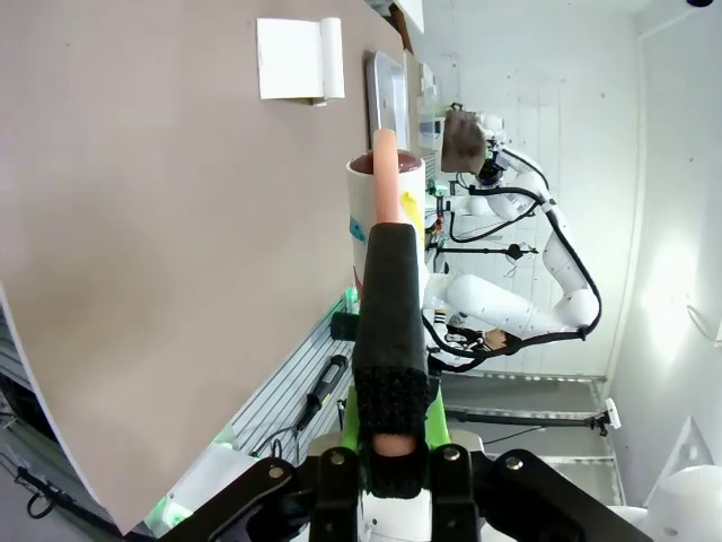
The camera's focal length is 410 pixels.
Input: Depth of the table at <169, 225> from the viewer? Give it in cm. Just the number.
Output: 32.5
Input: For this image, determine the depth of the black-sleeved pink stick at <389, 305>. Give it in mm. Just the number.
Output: 120
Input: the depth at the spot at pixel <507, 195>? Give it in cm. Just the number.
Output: 119.3
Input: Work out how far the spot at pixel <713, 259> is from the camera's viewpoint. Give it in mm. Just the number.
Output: 2043
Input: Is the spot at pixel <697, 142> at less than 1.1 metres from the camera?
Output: nope
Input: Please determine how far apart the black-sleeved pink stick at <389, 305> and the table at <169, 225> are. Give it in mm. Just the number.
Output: 274
